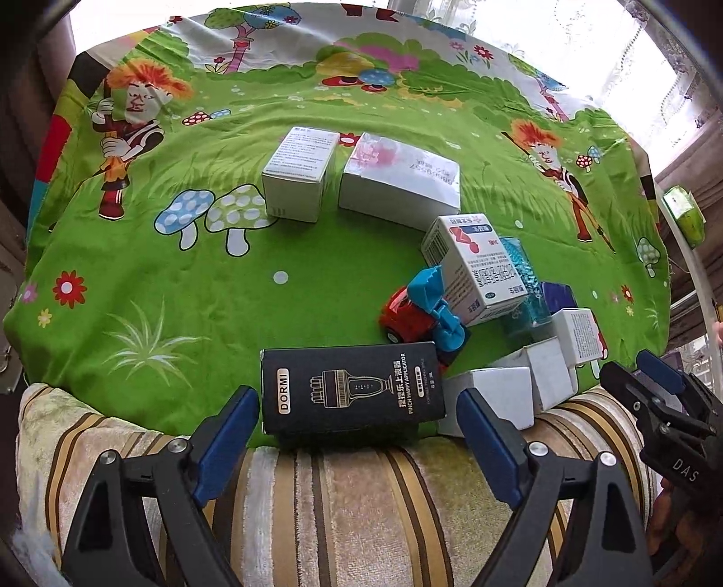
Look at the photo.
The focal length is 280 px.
Tell me the distance between the medicine box at [479, 271] and the green cartoon cloth at [180, 279]. Use a full sentence.
The 3D distance between the medicine box at [479, 271] and the green cartoon cloth at [180, 279] comes to 7.5 inches.
Tell me the distance between the black DORMI box at [351, 392] and the spot at pixel [188, 262]. Use a full sentence.
The 3D distance between the black DORMI box at [351, 392] and the spot at pixel [188, 262] comes to 5.6 inches.
Tell me the distance between the spot at pixel [410, 501] and the spot at pixel [164, 249]. Use a full sentence.
The 3D distance between the spot at pixel [410, 501] and the spot at pixel [164, 249] comes to 8.5 inches.
Tell me the distance between the spot at pixel [366, 284] and the spot at pixel [214, 474]. Use a full sentence.
The 3D distance between the spot at pixel [366, 284] and the spot at pixel [214, 474] comes to 5.7 inches.
Tell me the distance between the spot at pixel [568, 395] and the spot at pixel [520, 207]. Use a full sentence.
The 3D distance between the spot at pixel [568, 395] and the spot at pixel [520, 207] comes to 8.3 inches.
Say the depth of the green cartoon cloth at [180, 279]. Use a full sentence.
The green cartoon cloth at [180, 279] has a depth from the camera of 6.3 inches.
